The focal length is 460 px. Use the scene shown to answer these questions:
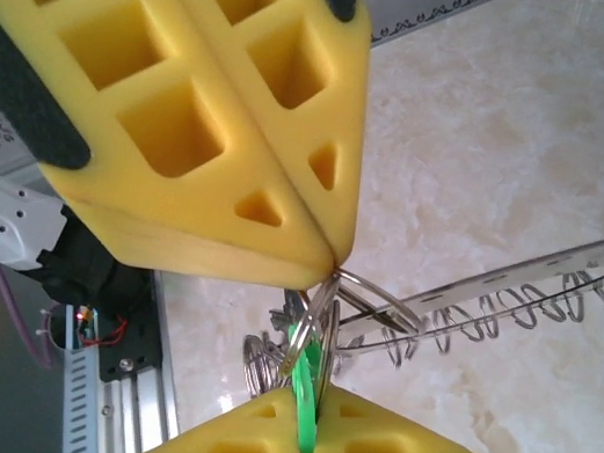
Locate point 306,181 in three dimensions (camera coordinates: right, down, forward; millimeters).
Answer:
(1, -6, 65)

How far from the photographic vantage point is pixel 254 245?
2.44 inches

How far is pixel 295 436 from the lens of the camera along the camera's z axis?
71 millimetres

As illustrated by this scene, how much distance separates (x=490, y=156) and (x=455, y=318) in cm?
19.7

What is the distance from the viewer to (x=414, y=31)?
0.652 metres

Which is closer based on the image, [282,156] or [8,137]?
[282,156]

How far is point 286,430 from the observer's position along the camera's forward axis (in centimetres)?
7.3

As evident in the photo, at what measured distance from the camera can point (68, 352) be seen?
522 mm

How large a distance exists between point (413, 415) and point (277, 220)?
38.6 centimetres

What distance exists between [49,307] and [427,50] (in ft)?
1.959

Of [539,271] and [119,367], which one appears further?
[119,367]

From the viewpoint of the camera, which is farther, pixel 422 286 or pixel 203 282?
pixel 203 282

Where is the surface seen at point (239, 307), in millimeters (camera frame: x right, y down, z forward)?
(-68, 89, 496)

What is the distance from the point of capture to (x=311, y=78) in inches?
2.87

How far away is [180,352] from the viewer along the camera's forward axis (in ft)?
1.597

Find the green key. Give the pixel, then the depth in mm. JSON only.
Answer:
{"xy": [307, 399], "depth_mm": 75}

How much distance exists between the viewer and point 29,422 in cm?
48.9

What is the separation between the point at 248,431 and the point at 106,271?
41.5cm
